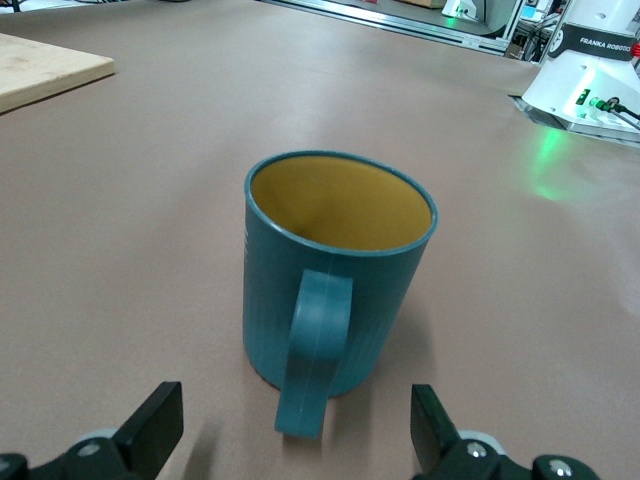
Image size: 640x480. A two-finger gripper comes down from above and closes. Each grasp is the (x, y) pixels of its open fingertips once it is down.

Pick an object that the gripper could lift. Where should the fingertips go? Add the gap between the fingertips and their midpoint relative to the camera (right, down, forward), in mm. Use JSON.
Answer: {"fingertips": [[237, 222], [425, 280]], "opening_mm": 90, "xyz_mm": [3, 3, 176]}

